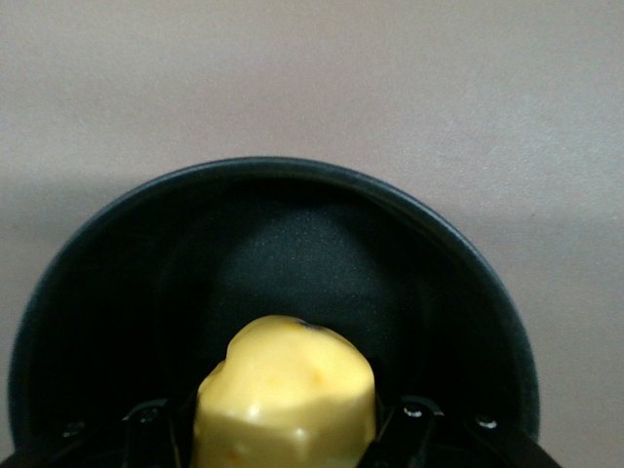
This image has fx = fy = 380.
- how far past the potato @ (286, 394) is the point at (241, 315), depth-wise
- Looks like 7.5 centimetres.
- Which is nearer to us in this shot, the point at (245, 374) or the point at (224, 338)?
- It's the point at (245, 374).
- How far does the camera sit from the pot @ (89, 292)?
- Roughly 13.5 centimetres from the viewpoint.
- Depth check: which is nearer the camera, the point at (42, 315) or the point at (329, 221)?
- That's the point at (42, 315).
- What is the distance between the camera and the point at (393, 29)?
- It's about 18.2 centimetres away.
- For the log: distance between the potato @ (286, 394) and the pot @ (89, 292)?
- Somewhere around 7.9 centimetres.
- What's the spatial distance between the point at (241, 315) and the point at (224, 338)?
- Straight line: 1.6 centimetres.
